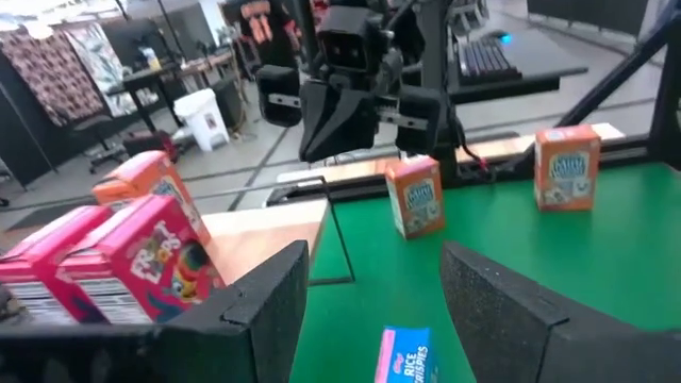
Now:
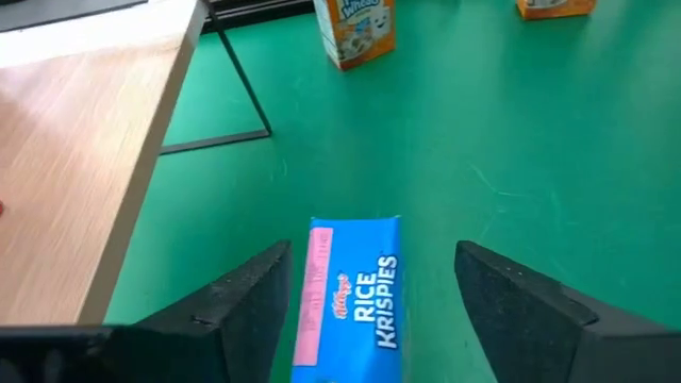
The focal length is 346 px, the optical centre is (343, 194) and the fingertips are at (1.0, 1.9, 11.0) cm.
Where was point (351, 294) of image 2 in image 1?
[403, 362]
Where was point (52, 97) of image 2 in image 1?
[252, 252]
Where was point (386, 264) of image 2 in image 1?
[422, 350]
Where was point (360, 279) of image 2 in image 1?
[408, 356]
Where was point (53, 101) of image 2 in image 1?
[253, 255]
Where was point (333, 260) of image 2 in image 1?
[395, 346]
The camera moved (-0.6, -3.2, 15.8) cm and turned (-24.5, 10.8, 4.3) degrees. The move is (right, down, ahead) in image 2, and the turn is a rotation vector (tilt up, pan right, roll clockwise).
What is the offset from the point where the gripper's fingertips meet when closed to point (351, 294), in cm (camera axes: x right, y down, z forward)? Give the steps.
Match in image 1: (403, 362)
Lens distortion: small
Without the rotation = (403, 362) rotated by (24.5, -10.8, -4.3) degrees = (339, 199)
Shift in y = 199 - 294 = -95 px
Pixels from centre = 199 - 194 = 5 px
Depth = (focal length * move down - pixels from centre * move ahead) / shift = (346 * (-3.2) - 5 * 15.8) / (-95) = (-1107.2 - 79) / (-95) = -1186.2 / (-95) = 12.5 cm
Right of the camera = (x - centre x) * depth / focal length = (351 - 343) * 12.5 / 346 = 0.3 cm
Down from the camera = (y - centre y) * depth / focal length = (294 - 194) * 12.5 / 346 = 3.6 cm
From the fingertips = (right, down, depth) - fingertips = (0.3, 3.6, 12.5) - (1.0, 1.9, 11.0) = (-0.7, 1.7, 1.5) cm
Is that point where the fingertips would close? no
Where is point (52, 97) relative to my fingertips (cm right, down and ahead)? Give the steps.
Match in image 1: (252, 252)
Lens distortion: small
Without the rotation = (252, 252) rotated by (24.5, -10.8, -4.3) degrees = (174, 110)
Shift in x = 174 - 52 = 122 px
Pixels from centre = 174 - 343 = -169 px
Depth = (focal length * move right - pixels from centre * move ahead) / shift = (346 * (-0.6) - (-169) * 15.8) / 122 = (-207.6 - (-2670.2)) / 122 = 2462.6 / 122 = 20.2 cm
Right of the camera ~ -17.2 cm
Down from the camera ~ -5.8 cm
From the fingertips = (right, down, depth) - fingertips = (-17.2, -5.8, 20.2) - (1.0, 1.9, 11.0) = (-18.2, -7.7, 9.2) cm
Is that point where the fingertips would close? no
